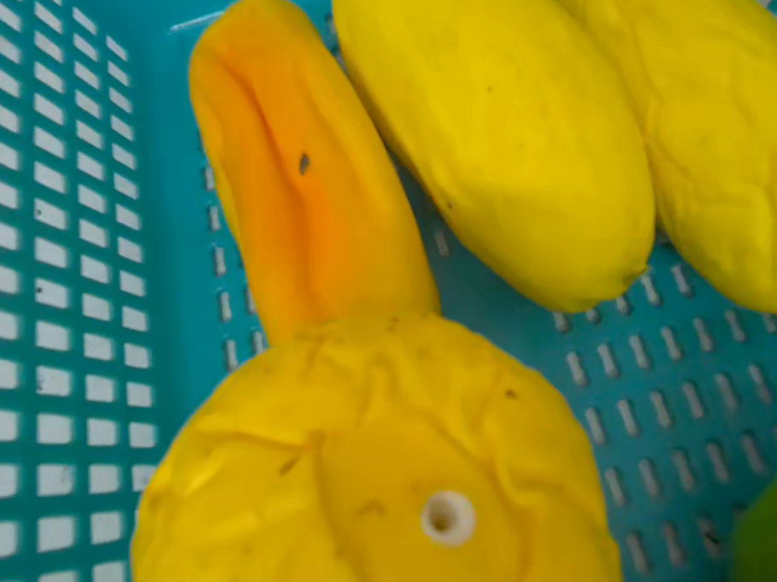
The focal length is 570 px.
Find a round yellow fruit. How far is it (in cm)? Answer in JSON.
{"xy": [378, 558], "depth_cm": 6.0}
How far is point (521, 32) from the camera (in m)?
0.13
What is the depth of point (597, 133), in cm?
13.1
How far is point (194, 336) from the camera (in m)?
0.18
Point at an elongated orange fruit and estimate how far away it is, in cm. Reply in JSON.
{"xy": [320, 220], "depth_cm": 13.6}
